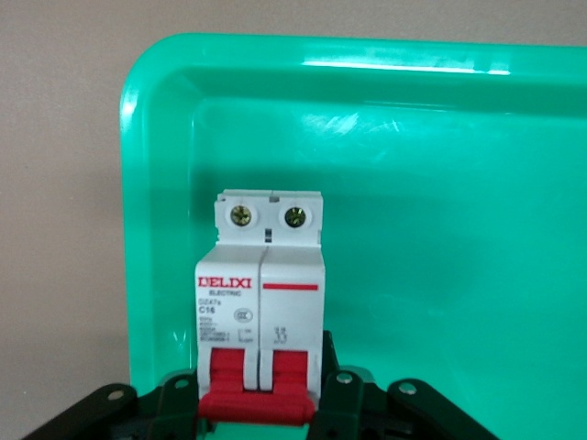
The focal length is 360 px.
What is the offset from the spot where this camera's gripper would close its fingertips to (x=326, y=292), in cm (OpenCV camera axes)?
(2.9, -1.9, 3.8)

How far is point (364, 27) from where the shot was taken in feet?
0.565

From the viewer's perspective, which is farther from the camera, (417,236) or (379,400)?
(417,236)

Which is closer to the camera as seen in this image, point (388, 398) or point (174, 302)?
point (388, 398)

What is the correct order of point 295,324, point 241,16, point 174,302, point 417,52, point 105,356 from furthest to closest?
point 105,356
point 174,302
point 241,16
point 417,52
point 295,324

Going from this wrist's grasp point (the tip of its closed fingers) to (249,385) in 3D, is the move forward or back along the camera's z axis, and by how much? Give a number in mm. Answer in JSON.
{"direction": "back", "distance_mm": 68}

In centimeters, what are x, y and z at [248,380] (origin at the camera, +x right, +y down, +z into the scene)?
(-1.3, 4.3, 9.6)

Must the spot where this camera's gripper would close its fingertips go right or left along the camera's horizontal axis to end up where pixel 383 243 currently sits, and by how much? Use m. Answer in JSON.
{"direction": "right", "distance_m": 0.059}

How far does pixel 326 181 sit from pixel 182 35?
0.314ft

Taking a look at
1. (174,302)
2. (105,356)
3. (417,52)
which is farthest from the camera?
(105,356)

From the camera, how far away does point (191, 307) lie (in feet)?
0.688

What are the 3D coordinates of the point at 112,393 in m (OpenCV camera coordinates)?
(-0.056, 0.053, 0.107)

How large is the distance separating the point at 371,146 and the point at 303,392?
128 millimetres

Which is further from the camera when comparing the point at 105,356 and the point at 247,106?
the point at 105,356

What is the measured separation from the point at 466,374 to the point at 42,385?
0.273m

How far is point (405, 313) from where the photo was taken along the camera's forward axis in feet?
0.655

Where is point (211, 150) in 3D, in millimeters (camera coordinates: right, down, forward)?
(-45, -38, 191)

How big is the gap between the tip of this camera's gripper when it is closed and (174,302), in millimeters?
68

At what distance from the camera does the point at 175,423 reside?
8.9 centimetres

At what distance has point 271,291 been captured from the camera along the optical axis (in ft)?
0.310

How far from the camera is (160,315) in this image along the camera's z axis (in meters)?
0.192

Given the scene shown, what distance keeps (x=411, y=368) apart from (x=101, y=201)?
0.206 meters

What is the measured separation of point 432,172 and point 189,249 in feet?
0.455

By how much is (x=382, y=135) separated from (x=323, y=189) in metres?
0.041

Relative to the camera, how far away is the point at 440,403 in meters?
0.101

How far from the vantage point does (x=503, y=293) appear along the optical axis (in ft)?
0.629

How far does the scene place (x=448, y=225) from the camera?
187 mm
